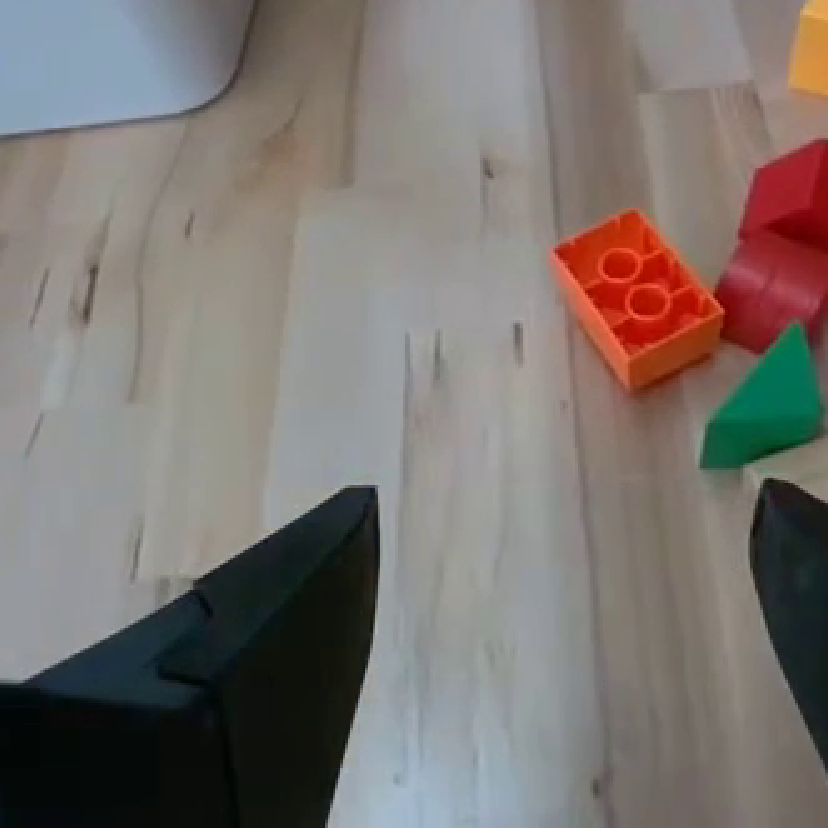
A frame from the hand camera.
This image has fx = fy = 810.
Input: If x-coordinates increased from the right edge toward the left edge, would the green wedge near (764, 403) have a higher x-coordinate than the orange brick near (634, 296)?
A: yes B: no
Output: B
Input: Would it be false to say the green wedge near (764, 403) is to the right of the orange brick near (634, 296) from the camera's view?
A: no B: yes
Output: A
